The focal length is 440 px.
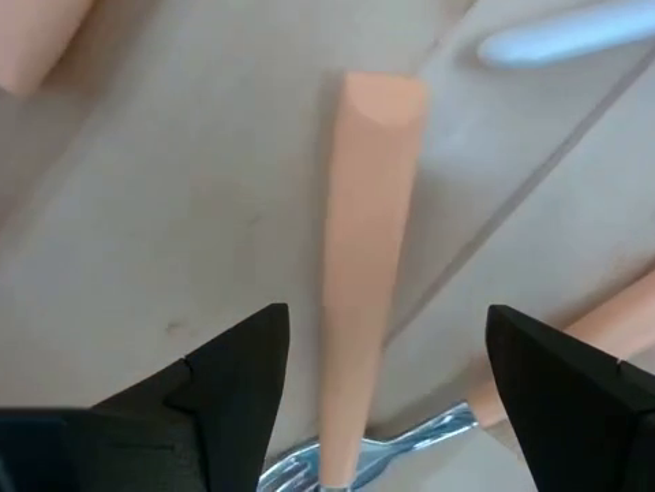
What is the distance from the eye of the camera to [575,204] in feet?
0.388

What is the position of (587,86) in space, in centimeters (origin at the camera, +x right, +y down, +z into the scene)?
(6.7, -4.1, 10.9)

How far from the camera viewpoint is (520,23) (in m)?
0.105

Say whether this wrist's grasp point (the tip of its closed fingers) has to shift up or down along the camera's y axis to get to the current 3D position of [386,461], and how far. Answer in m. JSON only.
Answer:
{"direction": "down", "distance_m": 0.048}

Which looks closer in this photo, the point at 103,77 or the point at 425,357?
the point at 103,77

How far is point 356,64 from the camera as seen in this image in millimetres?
105

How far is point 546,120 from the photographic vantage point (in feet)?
0.365

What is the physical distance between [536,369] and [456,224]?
4.6 cm

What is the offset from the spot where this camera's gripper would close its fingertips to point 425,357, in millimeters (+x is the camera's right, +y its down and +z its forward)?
(13, 13, 19)

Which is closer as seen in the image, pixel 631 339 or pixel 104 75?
pixel 104 75

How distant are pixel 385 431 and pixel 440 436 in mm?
18

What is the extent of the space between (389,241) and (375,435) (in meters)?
0.066

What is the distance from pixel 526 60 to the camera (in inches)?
4.15

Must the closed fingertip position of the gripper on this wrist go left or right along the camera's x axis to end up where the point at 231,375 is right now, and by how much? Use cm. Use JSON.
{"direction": "left", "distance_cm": 3.1}

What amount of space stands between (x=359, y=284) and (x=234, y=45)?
6.2 centimetres

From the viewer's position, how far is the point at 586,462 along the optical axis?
0.067m

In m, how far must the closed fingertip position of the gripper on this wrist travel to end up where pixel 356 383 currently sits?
0.021

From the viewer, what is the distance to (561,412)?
0.073 metres

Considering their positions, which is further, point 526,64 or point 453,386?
point 453,386

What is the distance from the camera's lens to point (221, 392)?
0.219ft

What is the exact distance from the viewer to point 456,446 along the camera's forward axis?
138 mm

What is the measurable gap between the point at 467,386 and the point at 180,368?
0.092 metres

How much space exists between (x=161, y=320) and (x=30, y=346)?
0.035 metres

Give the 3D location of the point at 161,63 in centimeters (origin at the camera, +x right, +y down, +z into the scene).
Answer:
(-3.7, -4.1, 10.2)

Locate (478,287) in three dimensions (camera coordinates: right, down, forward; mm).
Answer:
(43, 12, 123)
